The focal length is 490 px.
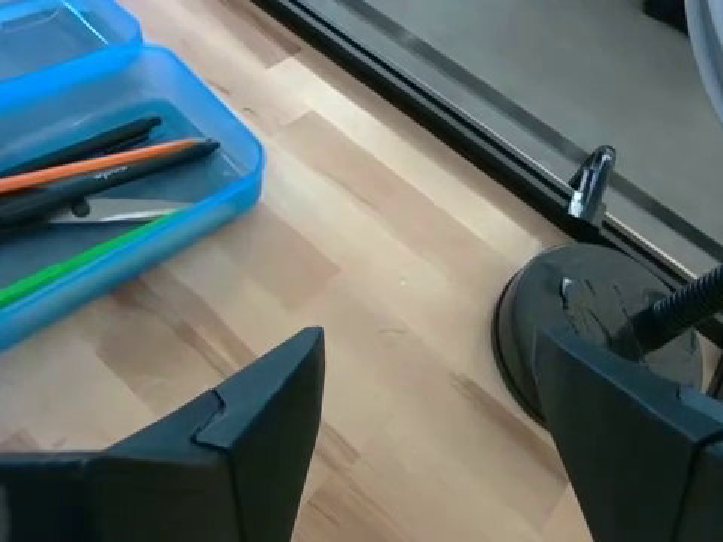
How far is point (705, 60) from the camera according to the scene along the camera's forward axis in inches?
4.53

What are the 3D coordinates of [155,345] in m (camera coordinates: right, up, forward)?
(-0.112, -0.041, 0.276)

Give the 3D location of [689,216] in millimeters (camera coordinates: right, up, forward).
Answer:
(1185, 199, 1689)

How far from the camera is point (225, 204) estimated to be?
296mm

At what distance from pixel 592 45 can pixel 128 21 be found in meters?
2.270

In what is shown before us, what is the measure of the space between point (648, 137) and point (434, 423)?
2.028 meters

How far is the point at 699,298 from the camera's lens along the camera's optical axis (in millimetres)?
251

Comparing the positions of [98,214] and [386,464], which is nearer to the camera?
[386,464]

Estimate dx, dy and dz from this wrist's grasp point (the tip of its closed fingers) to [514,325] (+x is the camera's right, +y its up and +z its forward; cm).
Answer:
(7.1, -1.4, 17.3)

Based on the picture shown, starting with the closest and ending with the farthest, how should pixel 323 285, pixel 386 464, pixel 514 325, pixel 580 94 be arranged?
pixel 386 464 → pixel 514 325 → pixel 323 285 → pixel 580 94

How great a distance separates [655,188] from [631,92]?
0.522 m

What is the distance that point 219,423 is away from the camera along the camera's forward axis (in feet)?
0.215

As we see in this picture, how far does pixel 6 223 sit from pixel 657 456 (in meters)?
0.325

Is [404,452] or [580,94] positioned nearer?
[404,452]

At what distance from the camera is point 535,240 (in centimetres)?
34.4

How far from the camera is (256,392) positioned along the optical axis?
0.244ft

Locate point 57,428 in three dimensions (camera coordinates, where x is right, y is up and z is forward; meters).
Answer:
(-0.148, -0.077, 0.250)

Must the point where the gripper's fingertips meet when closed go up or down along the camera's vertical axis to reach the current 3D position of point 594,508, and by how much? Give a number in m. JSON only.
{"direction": "down", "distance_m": 0.023}

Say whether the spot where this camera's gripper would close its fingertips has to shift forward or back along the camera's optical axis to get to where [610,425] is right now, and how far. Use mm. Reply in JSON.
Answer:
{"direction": "back", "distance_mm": 32}

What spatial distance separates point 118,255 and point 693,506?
0.889 ft

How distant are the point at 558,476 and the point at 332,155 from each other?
0.836 feet

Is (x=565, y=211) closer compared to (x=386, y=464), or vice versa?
(x=386, y=464)

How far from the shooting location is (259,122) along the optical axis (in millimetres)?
367

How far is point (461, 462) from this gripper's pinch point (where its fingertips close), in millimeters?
182

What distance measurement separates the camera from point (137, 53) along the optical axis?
348 mm

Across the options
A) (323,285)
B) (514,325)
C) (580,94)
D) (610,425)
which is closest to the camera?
(610,425)

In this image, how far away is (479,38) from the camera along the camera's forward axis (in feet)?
6.575
